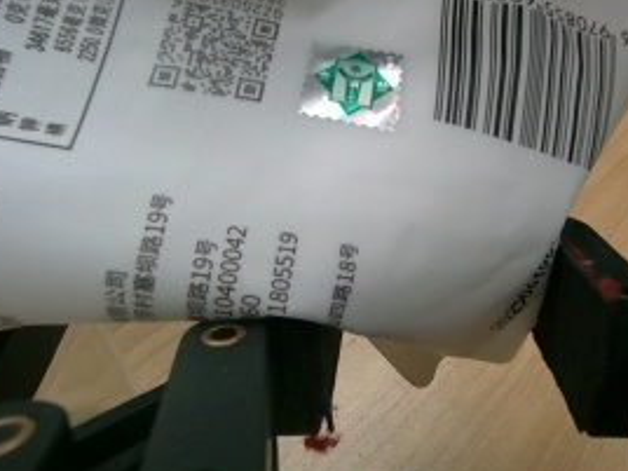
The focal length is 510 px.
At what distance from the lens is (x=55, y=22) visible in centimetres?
6.6

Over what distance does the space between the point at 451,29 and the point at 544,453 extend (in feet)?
0.459

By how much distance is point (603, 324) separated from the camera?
0.212 ft

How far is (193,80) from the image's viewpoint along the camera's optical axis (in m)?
0.066

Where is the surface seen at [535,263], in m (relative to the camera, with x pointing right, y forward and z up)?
(0.034, 0.074, -0.004)

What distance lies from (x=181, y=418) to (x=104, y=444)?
17 millimetres

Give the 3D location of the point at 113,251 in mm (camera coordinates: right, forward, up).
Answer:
(-23, 64, -2)

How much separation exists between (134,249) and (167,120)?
0.053ft

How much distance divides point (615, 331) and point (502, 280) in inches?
0.66

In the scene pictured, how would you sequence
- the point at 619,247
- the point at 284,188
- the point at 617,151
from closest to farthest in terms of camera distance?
1. the point at 284,188
2. the point at 619,247
3. the point at 617,151

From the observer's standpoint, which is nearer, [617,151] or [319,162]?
[319,162]

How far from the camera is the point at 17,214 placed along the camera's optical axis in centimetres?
6.4

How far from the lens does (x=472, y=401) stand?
0.554ft

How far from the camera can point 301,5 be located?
6.7 centimetres

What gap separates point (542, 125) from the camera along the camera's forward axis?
68mm

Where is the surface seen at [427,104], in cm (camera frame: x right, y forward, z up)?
(1.5, 6.6, 1.8)

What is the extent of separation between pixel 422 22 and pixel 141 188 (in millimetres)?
42

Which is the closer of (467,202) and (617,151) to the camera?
(467,202)

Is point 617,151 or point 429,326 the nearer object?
point 429,326

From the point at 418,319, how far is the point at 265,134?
0.034 m

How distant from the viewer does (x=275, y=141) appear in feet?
0.215

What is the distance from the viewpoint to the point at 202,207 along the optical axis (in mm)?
65

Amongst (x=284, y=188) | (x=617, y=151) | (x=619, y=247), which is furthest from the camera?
(x=617, y=151)
